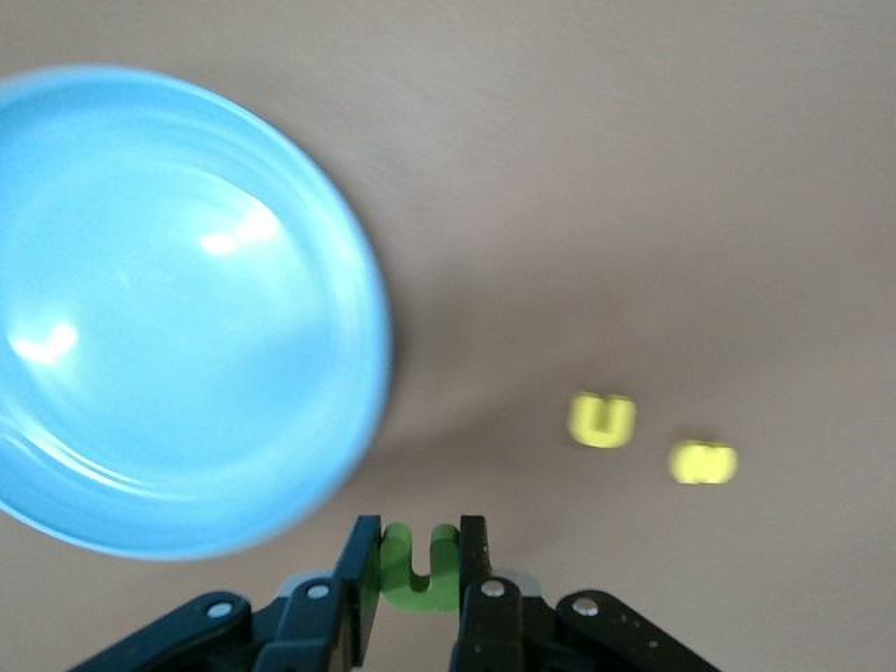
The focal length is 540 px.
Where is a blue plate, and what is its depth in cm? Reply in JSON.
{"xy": [193, 315], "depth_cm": 23.5}
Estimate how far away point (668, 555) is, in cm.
27.4
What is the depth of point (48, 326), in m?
0.233
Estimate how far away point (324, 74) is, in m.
0.223
